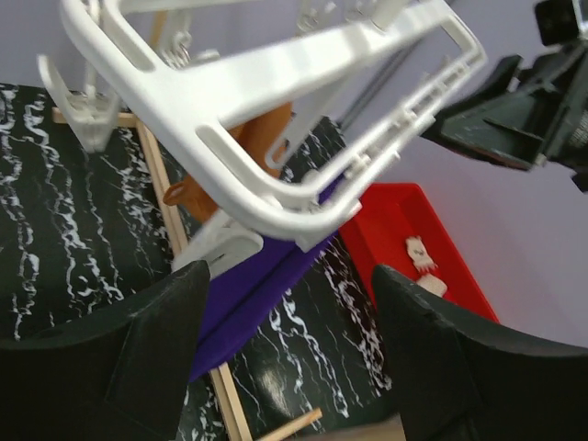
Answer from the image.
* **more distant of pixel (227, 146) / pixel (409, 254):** pixel (409, 254)
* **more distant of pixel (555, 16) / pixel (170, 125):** pixel (555, 16)
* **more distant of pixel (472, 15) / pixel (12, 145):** pixel (472, 15)
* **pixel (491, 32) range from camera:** 758 mm
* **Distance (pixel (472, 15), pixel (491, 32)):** 65 mm
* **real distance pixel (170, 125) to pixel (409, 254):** 835 mm
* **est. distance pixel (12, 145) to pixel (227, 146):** 589 mm
